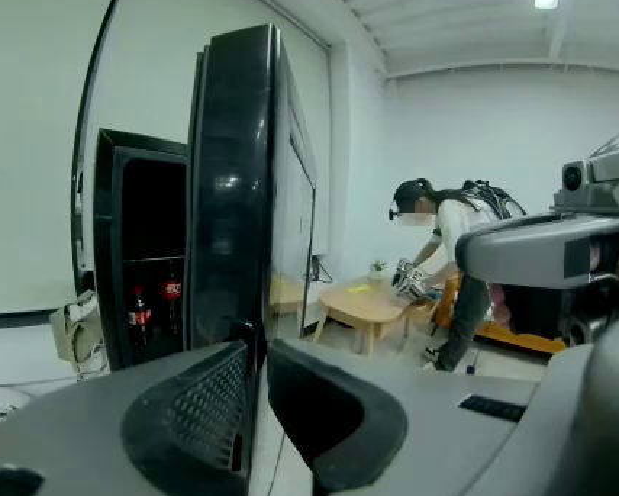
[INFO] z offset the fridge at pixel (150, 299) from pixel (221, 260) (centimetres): 34.5
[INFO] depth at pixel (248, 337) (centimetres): 10.4
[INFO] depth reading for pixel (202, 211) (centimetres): 9.7
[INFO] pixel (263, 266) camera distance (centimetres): 10.4
